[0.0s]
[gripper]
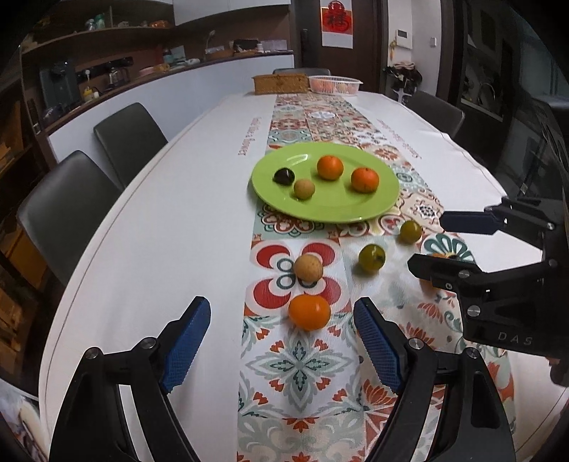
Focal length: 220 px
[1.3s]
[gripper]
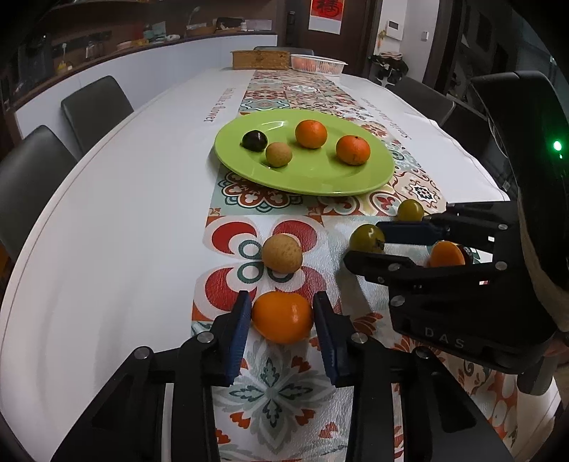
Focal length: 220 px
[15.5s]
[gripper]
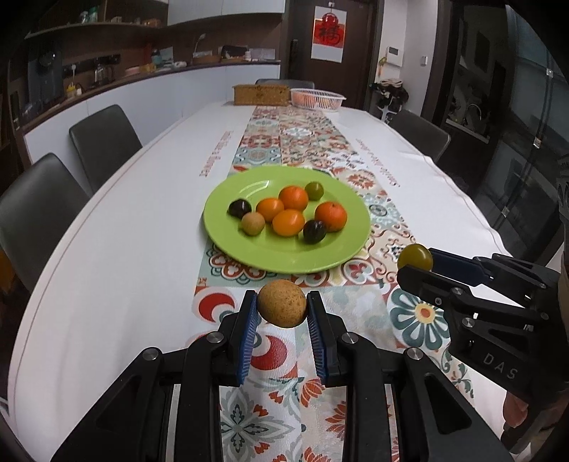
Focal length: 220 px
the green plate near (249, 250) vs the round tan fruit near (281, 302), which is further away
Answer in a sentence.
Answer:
It would be the green plate.
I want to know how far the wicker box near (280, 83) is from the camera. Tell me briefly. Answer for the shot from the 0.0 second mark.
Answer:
822mm, roughly.
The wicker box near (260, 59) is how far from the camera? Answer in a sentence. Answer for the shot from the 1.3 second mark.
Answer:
It's 701mm away.
